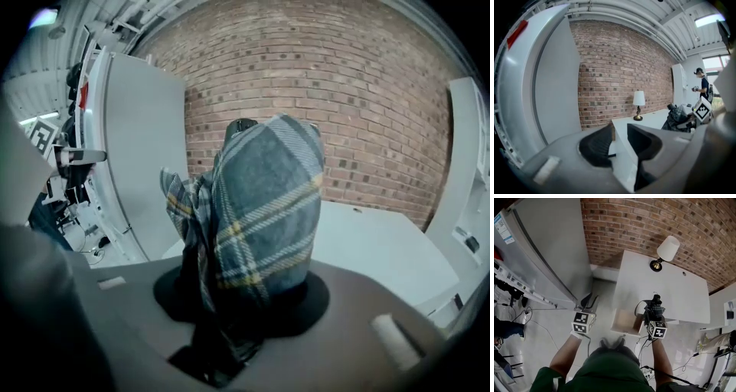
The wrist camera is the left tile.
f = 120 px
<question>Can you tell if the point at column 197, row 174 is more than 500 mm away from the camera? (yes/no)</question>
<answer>Yes.</answer>
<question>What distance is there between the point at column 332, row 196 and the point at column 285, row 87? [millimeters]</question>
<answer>653 mm.</answer>
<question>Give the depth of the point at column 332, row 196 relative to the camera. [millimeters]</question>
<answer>583 mm.</answer>
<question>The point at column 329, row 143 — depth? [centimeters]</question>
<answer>49.6 cm.</answer>
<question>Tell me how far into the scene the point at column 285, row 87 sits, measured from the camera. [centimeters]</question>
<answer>46.2 cm.</answer>
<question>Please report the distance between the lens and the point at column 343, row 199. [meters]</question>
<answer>0.565 m.</answer>
